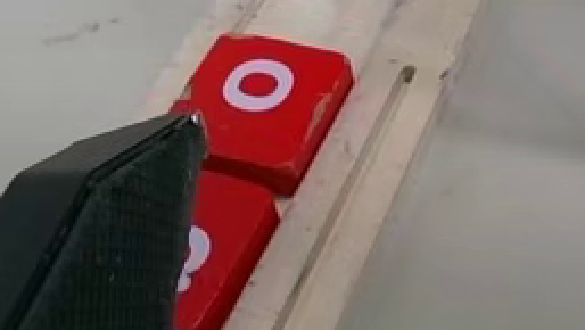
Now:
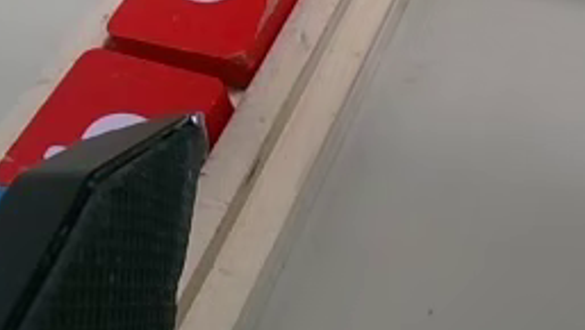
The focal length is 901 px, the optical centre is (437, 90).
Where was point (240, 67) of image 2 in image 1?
[287, 177]
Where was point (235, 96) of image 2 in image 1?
[281, 205]
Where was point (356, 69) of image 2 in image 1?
[397, 182]
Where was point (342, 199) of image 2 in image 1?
[386, 311]
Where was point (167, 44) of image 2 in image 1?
[217, 153]
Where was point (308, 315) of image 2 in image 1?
out of view
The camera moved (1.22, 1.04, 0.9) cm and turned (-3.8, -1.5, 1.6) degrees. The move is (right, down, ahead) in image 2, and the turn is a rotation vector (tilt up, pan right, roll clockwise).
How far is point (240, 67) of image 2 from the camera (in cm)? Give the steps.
In image 1: (287, 177)
Lens distortion: small
Corrected for the turn = (287, 177) rotated by (3.8, 1.5, -1.6) degrees = (313, 121)
Parallax in x = 313 - 240 = 73 px
Pixels from centre = 313 - 437 = -124 px
Depth = (focal length × move right - pixels from centre × move ahead) / parallax = (901 × 1.22 - (-124) × 0.9) / 73 = (1099.22 - (-111.6)) / 73 = 1210.82 / 73 = 16.6 cm
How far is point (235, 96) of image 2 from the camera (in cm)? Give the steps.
In image 1: (281, 205)
Lens distortion: small
Corrected for the turn = (281, 205) rotated by (3.8, 1.5, -1.6) degrees = (309, 148)
Parallax in x = 309 - 235 = 74 px
Pixels from centre = 309 - 437 = -128 px
Depth = (focal length × move right - pixels from centre × move ahead) / parallax = (901 × 1.22 - (-128) × 0.9) / 74 = (1099.22 - (-115.2)) / 74 = 1214.42 / 74 = 16.4 cm
